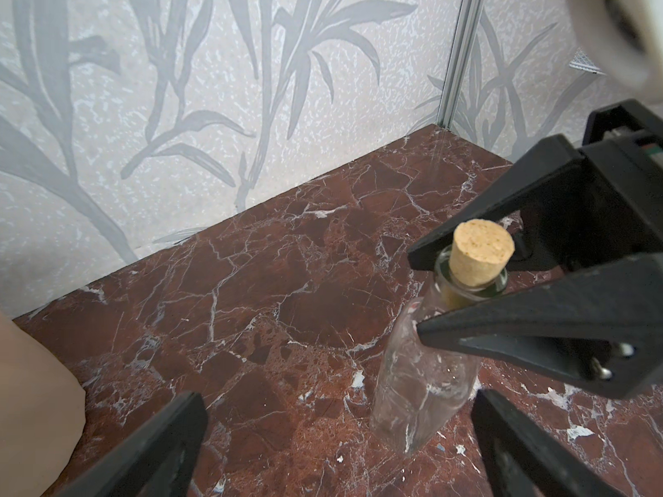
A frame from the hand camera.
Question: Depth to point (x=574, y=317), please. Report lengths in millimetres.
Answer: 83 mm

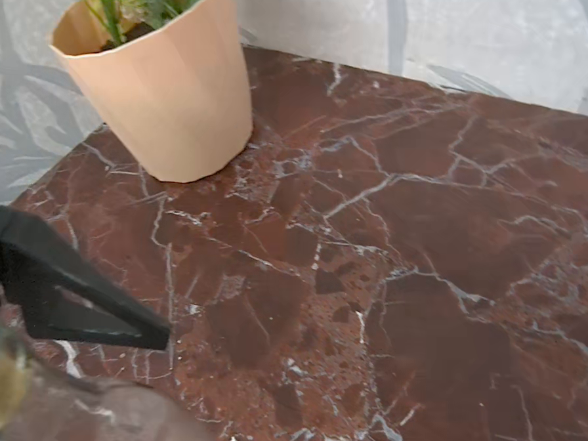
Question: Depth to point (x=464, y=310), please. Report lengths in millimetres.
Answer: 372 mm

